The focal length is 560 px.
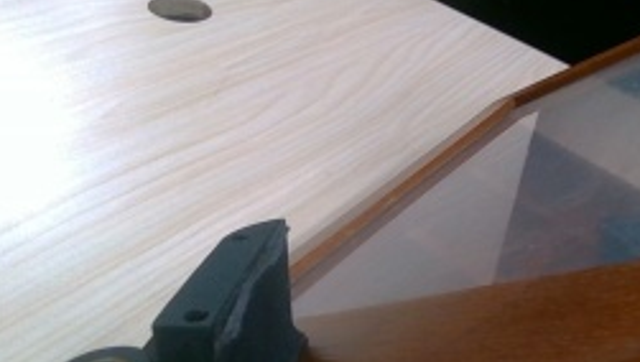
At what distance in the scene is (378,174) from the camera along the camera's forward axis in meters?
0.351

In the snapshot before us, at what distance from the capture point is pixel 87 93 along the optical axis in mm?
373

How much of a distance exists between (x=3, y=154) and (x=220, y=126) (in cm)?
11.7

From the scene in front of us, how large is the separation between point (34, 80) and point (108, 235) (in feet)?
0.485

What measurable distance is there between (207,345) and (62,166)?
273mm

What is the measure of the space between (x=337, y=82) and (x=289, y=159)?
0.108 metres

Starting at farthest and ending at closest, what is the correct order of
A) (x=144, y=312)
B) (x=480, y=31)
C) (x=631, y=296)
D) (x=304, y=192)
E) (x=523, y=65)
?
1. (x=480, y=31)
2. (x=523, y=65)
3. (x=304, y=192)
4. (x=144, y=312)
5. (x=631, y=296)

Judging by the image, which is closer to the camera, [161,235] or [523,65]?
[161,235]

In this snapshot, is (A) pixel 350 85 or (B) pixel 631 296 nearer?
(B) pixel 631 296

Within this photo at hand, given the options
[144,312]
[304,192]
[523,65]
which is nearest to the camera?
[144,312]

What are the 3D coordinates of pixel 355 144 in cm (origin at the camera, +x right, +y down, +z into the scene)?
(2.5, -2.4, 37.4)

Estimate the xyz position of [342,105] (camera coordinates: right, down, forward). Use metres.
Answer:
(0.018, -0.054, 0.409)

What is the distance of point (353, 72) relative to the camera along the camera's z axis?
1.473 feet

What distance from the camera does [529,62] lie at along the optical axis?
52.5cm

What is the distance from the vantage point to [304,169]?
34.5 centimetres

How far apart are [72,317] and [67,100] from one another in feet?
0.544

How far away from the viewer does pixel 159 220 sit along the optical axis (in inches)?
11.64

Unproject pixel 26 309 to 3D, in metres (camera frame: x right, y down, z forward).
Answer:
(-0.122, 0.055, 0.245)

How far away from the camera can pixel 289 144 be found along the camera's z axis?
0.362 m

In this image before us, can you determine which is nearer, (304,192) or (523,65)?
(304,192)

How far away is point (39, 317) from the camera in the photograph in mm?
243

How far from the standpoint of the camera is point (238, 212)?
1.009 feet

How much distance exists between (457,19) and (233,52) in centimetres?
25.7
